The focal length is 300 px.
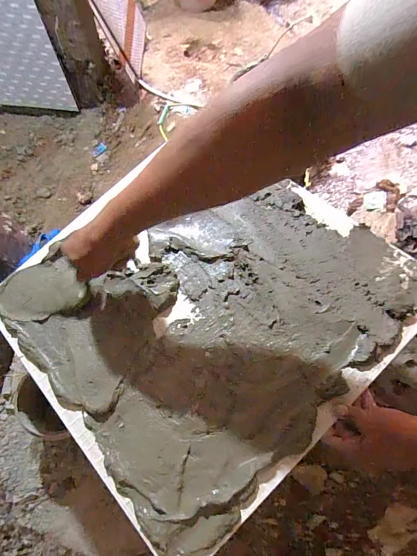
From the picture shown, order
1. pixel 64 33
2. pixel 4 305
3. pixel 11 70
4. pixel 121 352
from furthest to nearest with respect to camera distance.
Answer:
pixel 11 70
pixel 64 33
pixel 4 305
pixel 121 352

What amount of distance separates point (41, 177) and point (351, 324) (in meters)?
1.334

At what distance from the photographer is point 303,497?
735 mm

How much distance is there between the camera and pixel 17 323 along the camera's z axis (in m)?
0.533

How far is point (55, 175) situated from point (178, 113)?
22.12 inches

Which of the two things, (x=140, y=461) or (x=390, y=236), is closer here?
(x=140, y=461)

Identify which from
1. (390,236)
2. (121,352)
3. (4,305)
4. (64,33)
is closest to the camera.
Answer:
(121,352)

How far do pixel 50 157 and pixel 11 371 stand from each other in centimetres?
92.4

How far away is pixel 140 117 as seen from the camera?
126.7cm

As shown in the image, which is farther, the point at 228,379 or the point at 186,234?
the point at 186,234

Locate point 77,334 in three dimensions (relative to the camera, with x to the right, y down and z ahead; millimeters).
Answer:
(-241, 109, 522)

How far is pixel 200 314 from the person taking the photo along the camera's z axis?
0.523 m

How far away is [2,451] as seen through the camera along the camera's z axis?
770mm

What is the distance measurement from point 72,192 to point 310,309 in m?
1.067

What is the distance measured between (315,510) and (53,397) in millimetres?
712

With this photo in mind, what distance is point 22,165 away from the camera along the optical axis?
4.328 feet

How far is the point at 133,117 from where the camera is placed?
1.285 m

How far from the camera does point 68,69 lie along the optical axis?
120.2cm

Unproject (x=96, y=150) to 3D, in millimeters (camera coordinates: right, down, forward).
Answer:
(-478, -511, 1288)

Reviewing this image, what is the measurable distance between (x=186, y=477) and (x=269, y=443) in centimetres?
13.1

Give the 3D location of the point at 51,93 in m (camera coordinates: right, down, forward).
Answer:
(-0.660, -0.742, 1.291)

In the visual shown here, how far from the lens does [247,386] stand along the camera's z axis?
46.6cm

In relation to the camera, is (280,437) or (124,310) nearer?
(280,437)
